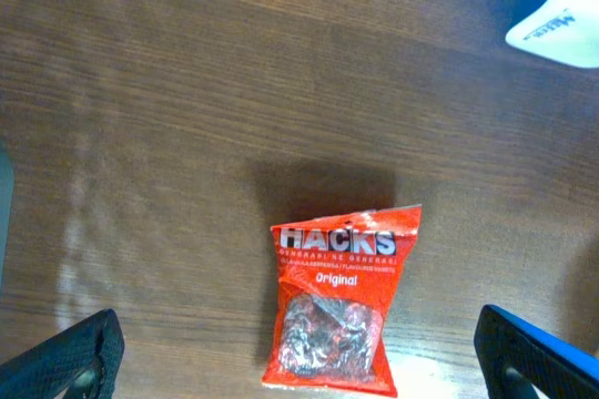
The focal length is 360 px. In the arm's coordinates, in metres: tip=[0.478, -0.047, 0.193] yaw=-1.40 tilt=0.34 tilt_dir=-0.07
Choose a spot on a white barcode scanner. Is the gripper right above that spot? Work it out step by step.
White barcode scanner: at (587, 33)
Where the gripper would land: (280, 210)
Gap right in the image ≈ 0.212 m
Gap up in the image ≈ 0.132 m
Image right, in the arm's axes = (cos(yaw), sin(yaw)) = (cos(-1.40), sin(-1.40)) = (0.170, -0.985)
Image up, in the arm's axes = (-sin(yaw), cos(yaw)) = (0.985, 0.170)
Move = gap right × image right + gap up × image up = 0.212 × (0.170, -0.985) + 0.132 × (0.985, 0.170) = (0.166, -0.186) m
New position = tip + move = (0.478, -0.047) + (0.166, -0.186) = (0.644, -0.233) m
Distance to move = √(0.166² + (-0.186)²) = 0.249 m
Lined up (within 0.02 m)? 0.249 ≥ 0.02, so no
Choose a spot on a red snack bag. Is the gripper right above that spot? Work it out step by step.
Red snack bag: at (341, 253)
Where the gripper would land: (280, 210)
Gap right in the image ≈ 0.046 m
Gap up in the image ≈ -0.028 m
Image right, in the arm's axes = (cos(yaw), sin(yaw)) = (cos(-1.40), sin(-1.40)) = (0.170, -0.985)
Image up, in the arm's axes = (-sin(yaw), cos(yaw)) = (0.985, 0.170)
Move = gap right × image right + gap up × image up = 0.046 × (0.170, -0.985) + (-0.028) × (0.985, 0.170) = (-0.020, -0.050) m
New position = tip + move = (0.478, -0.047) + (-0.020, -0.050) = (0.458, -0.097) m
Distance to move = √((-0.020)² + (-0.050)²) = 0.054 m
Lined up (within 0.02 m)? 0.054 ≥ 0.02, so no
